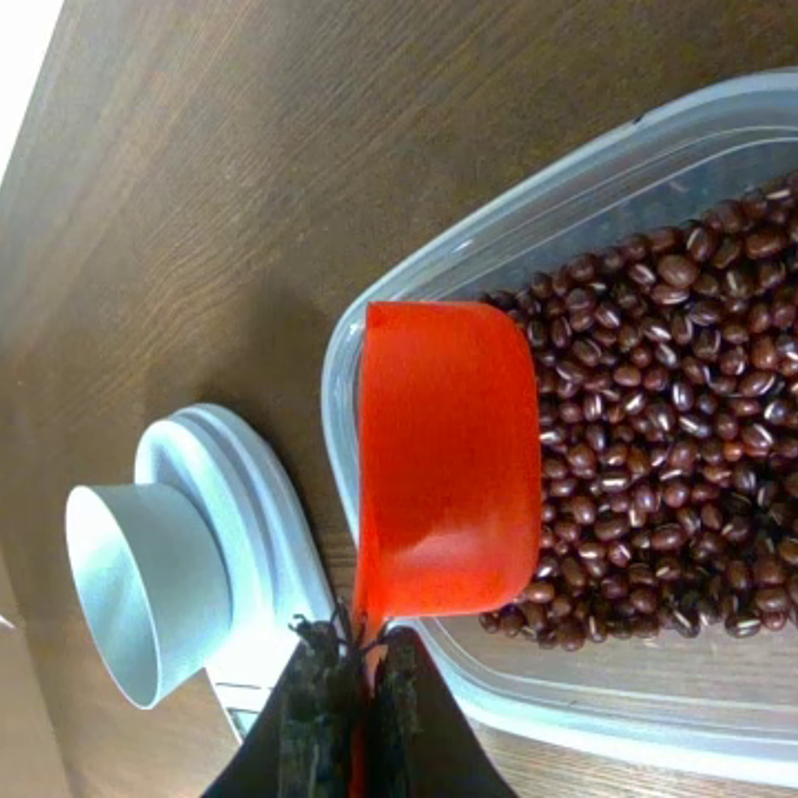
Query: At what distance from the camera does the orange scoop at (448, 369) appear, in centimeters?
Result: 11
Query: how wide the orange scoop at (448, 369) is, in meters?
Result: 0.03
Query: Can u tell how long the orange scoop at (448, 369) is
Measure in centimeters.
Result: 5
